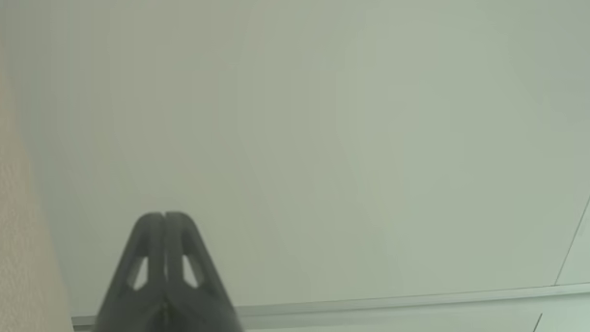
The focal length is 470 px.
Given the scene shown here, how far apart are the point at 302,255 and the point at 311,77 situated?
349 millimetres

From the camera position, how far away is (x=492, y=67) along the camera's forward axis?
32.69 inches

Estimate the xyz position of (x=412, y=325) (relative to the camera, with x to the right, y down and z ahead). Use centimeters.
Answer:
(24.7, 34.6, 108.5)

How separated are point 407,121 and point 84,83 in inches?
20.72

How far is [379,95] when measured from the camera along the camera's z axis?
2.673ft

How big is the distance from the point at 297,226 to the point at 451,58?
1.212ft

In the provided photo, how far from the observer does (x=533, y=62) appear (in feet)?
2.756

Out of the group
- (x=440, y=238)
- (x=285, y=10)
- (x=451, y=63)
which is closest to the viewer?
(x=285, y=10)

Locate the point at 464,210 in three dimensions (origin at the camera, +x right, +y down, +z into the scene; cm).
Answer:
(30.4, 8.5, 96.4)

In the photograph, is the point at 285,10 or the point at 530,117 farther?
the point at 530,117

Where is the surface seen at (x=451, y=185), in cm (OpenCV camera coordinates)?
(27.0, 3.8, 93.2)

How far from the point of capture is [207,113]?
0.753 meters

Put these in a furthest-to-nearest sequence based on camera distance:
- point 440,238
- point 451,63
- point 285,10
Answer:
point 440,238, point 451,63, point 285,10

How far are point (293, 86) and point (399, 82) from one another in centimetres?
16.8

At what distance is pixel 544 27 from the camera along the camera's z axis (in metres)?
0.814

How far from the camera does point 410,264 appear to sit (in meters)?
1.005

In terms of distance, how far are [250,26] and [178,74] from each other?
128mm

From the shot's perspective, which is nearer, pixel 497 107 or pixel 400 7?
pixel 400 7

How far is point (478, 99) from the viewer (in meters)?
0.855

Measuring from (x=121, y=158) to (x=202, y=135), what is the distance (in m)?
0.140

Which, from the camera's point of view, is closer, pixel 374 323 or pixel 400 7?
pixel 400 7

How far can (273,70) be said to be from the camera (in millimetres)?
752

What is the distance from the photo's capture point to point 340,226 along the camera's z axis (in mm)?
923
